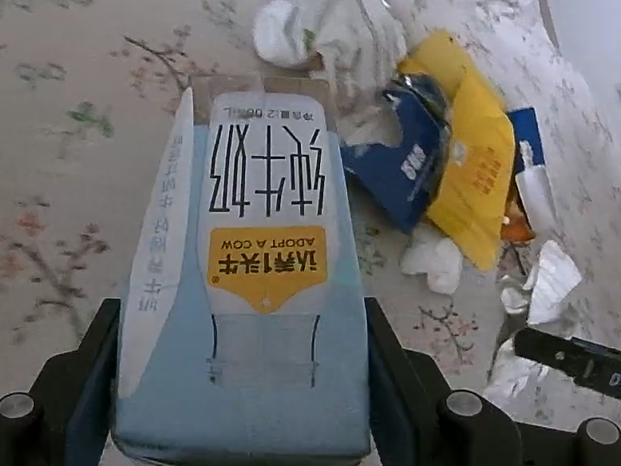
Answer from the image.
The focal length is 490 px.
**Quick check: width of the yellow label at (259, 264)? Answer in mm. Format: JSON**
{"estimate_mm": 26}

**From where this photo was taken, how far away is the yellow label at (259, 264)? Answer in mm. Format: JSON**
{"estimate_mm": 104}

